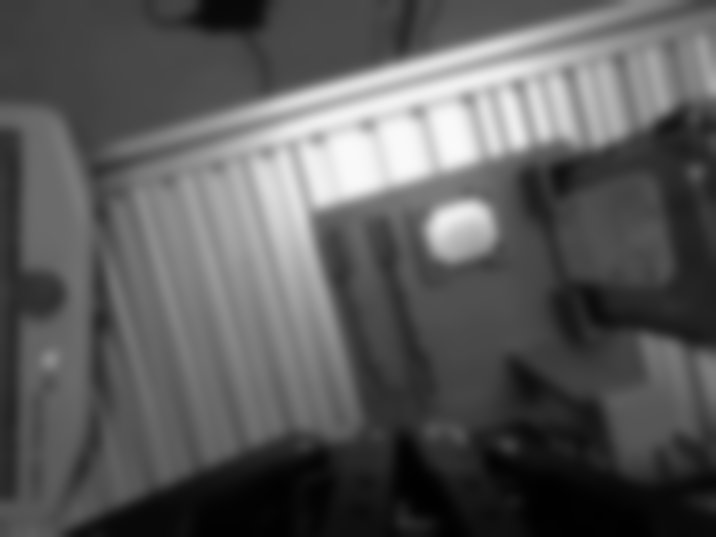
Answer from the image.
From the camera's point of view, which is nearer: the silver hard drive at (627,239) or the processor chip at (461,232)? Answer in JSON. {"answer": "silver hard drive"}
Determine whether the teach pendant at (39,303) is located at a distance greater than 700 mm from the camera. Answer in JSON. {"answer": false}
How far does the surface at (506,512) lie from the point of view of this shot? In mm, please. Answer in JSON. {"answer_mm": 73}
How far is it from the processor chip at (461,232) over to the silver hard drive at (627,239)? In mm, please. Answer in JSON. {"answer_mm": 107}
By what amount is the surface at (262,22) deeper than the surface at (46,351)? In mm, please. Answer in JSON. {"answer_mm": 833}
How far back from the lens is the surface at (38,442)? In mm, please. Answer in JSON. {"answer_mm": 307}
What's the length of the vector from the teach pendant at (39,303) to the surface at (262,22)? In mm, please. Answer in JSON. {"answer_mm": 1087}
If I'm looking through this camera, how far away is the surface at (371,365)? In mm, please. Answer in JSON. {"answer_mm": 327}
